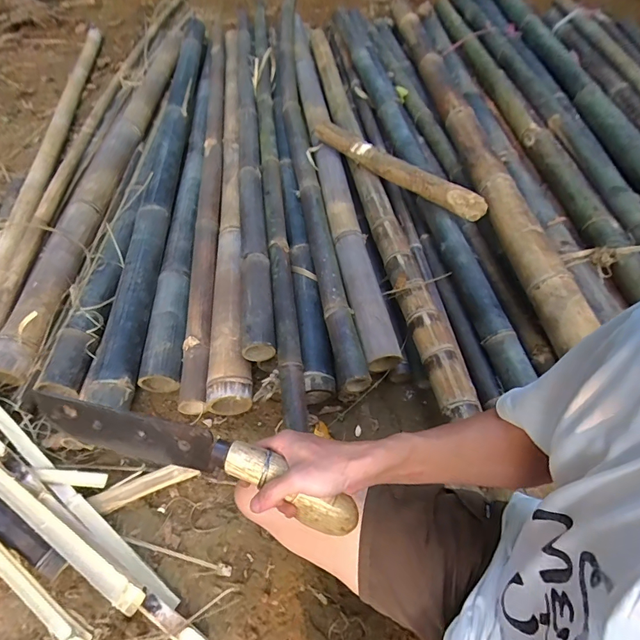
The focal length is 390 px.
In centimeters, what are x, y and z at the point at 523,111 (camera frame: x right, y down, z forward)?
(69.7, -71.5, 133.4)

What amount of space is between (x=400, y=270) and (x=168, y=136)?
1007 mm

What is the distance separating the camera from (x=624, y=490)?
218mm

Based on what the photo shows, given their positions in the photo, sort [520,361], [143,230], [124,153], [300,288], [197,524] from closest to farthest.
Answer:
[197,524]
[520,361]
[300,288]
[143,230]
[124,153]

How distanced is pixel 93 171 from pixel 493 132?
1.39 meters

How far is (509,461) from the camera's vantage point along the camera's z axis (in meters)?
0.41

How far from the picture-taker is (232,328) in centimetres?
92.2

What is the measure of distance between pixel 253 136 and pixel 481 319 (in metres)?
1.02

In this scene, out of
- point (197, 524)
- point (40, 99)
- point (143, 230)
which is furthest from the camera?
point (40, 99)

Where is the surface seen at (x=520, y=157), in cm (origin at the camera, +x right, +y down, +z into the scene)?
(63.8, -51.6, 123.6)

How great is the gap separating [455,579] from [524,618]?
16.4cm

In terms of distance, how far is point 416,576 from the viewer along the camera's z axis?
1.518 feet

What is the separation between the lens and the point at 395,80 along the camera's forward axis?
1.78 m

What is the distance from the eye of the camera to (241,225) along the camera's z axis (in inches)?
43.96

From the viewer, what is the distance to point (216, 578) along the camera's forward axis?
708 millimetres

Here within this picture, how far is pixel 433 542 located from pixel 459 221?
0.91m

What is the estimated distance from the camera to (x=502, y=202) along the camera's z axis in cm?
103.9

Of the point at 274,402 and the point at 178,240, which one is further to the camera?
the point at 178,240

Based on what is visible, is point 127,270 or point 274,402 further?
point 127,270

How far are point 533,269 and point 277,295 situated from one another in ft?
1.98

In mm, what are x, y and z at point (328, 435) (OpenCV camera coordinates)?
(18, 256, 862)

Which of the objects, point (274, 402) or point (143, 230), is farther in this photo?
point (143, 230)

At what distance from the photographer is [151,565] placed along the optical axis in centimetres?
71.7
